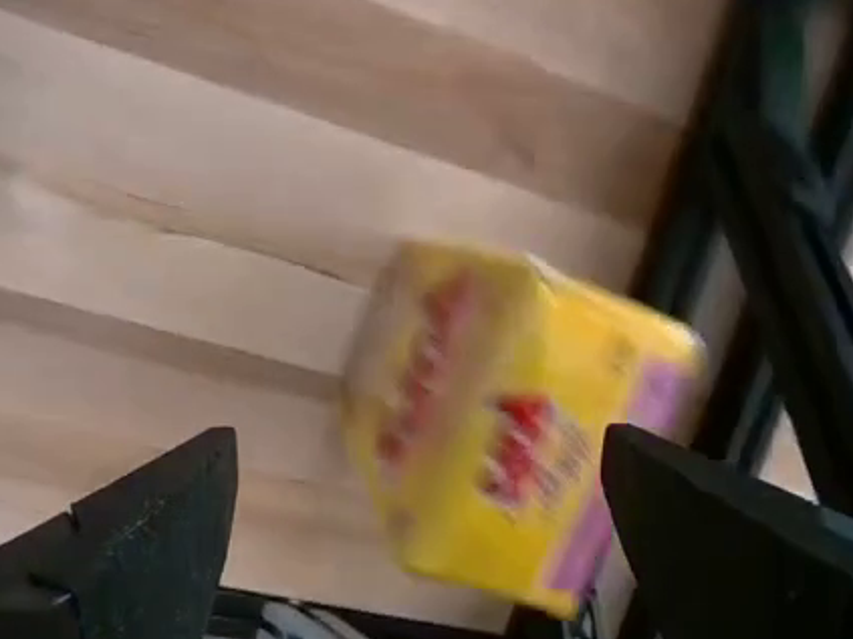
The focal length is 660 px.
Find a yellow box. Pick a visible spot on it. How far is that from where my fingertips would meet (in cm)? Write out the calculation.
Where the fingertips would meet: pixel (430, 451), depth ≈ 10.9 cm
Yellow box: pixel (507, 357), depth ≈ 13.5 cm
Forward = object depth - fingertip depth = 13.5 - 10.9 = 2.6 cm
Right of the fingertips ≈ 1.8 cm
Down from the fingertips ≈ -1.5 cm
Straight-line distance = sqrt(forward^2 + right^2 + down^2) = sqrt(2.6^2 + 1.8^2 + (-1.5)^2) = 3.5 cm
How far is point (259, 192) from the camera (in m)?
0.234
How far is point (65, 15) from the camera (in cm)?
21.3
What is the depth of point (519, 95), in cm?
24.2
